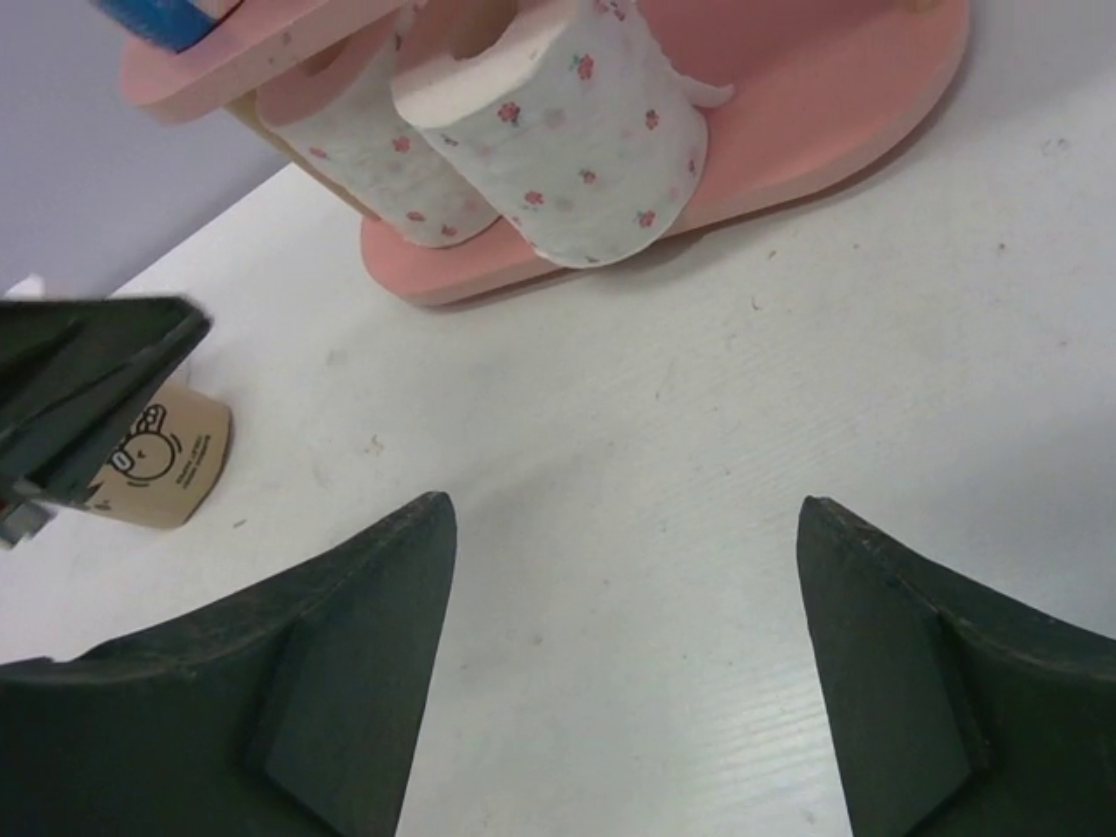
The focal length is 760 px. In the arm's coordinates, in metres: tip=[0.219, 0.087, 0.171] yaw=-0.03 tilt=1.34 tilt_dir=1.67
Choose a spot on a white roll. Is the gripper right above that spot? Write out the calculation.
White roll: pixel (550, 105)
Spot straight below the gripper: (850, 636)
Gap right in the picture ~ -0.067 m
Gap up in the picture ~ 0.197 m
Picture right, in the arm's axes = (cos(yaw), sin(yaw)) = (cos(-0.03), sin(-0.03)) = (1.000, -0.030)
Picture up, in the arm's axes = (-sin(yaw), cos(yaw)) = (0.030, 1.000)
Move = gap right * picture right + gap up * picture up = -0.067 * (1.000, -0.030) + 0.197 * (0.030, 1.000) = (-0.061, 0.199) m
Goal = tip + move = (0.219, 0.087) + (-0.061, 0.199) = (0.158, 0.286) m
Length of the move = sqrt((-0.061)**2 + 0.199**2) = 0.208 m
Lined up (within 0.02 m)? 0.208 >= 0.02, so no
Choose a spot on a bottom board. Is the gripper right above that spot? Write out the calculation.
Bottom board: pixel (837, 65)
Spot straight below the gripper: (850, 636)
Gap right in the picture ~ 0.032 m
Gap up in the picture ~ 0.264 m
Picture right, in the arm's axes = (cos(yaw), sin(yaw)) = (cos(-0.03), sin(-0.03)) = (1.000, -0.030)
Picture up, in the arm's axes = (-sin(yaw), cos(yaw)) = (0.030, 1.000)
Move = gap right * picture right + gap up * picture up = 0.032 * (1.000, -0.030) + 0.264 * (0.030, 1.000) = (0.040, 0.263) m
Goal = tip + move = (0.219, 0.087) + (0.040, 0.263) = (0.259, 0.350) m
Length of the move = sqrt(0.040**2 + 0.263**2) = 0.266 m
Lined up (within 0.02 m)? 0.266 >= 0.02, so no
